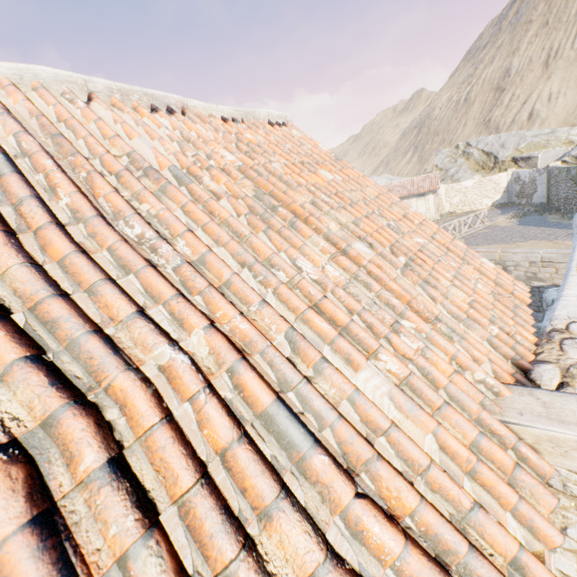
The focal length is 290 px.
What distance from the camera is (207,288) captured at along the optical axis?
1.50 metres

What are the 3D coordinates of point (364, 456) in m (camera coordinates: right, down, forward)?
(0.32, 0.71, 1.22)

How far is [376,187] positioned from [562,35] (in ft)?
243

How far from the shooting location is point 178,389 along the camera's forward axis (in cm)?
111

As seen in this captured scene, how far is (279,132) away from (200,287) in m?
3.51

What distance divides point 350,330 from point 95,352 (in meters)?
1.27

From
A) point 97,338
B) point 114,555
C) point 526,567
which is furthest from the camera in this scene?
point 526,567

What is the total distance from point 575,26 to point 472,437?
76.9 meters

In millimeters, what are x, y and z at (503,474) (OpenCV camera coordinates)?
(1096, 949, 1471)

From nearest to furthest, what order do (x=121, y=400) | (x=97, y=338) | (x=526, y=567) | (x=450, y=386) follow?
(x=121, y=400)
(x=97, y=338)
(x=526, y=567)
(x=450, y=386)

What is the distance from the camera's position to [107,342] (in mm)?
1101

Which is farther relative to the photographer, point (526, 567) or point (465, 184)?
point (465, 184)

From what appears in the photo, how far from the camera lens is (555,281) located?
13.1 meters

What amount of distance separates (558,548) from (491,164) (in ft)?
127

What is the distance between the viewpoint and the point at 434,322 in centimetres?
218

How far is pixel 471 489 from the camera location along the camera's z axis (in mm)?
1360

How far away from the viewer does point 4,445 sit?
797 mm

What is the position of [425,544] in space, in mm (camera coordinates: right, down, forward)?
(522, 977, 1103)

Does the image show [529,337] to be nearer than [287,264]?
No

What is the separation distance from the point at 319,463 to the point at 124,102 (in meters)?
3.31

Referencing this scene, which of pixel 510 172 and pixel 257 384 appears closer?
pixel 257 384

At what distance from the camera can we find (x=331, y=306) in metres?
1.79

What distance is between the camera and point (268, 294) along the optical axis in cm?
171
